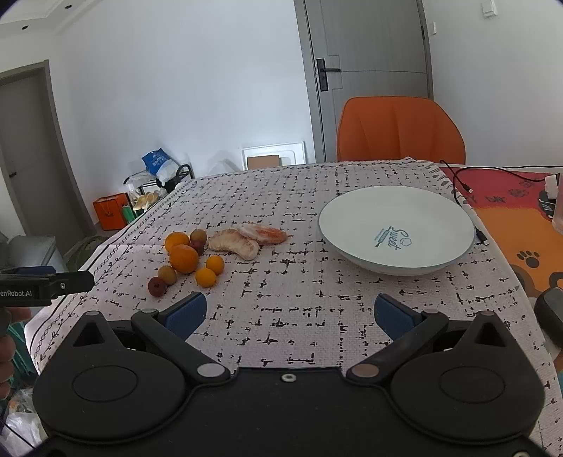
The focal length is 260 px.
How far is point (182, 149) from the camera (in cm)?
193.4
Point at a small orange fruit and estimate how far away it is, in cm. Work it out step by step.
Location: (184, 259)
Edges: (177, 271), (190, 246)
Size in pixels = sqrt((190 - 177)^2 + (271 - 246)^2) = 28 px
Actual size: about 3.7 cm
Depth = focal length * actual size / size in pixels = 260 * 3.7 / 28 = 34.4 cm
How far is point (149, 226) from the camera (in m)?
0.48
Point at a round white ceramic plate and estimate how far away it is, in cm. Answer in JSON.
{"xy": [399, 230], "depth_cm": 34.4}
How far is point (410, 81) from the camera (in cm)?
143.7
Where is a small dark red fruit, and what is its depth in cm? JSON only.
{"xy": [157, 286], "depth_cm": 29.6}
